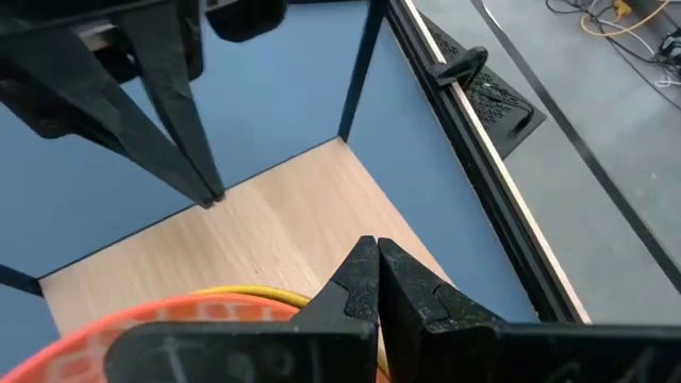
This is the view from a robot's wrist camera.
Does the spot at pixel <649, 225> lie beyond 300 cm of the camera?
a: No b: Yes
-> a
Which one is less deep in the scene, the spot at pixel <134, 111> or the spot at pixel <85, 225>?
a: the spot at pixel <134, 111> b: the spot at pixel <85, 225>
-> a
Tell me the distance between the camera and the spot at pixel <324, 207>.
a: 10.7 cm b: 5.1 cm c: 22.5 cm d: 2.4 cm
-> c
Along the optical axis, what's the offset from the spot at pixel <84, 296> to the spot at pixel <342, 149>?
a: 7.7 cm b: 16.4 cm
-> a
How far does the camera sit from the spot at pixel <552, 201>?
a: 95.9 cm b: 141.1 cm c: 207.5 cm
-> b
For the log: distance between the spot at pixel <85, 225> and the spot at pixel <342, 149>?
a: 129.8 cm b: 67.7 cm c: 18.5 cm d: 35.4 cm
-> c
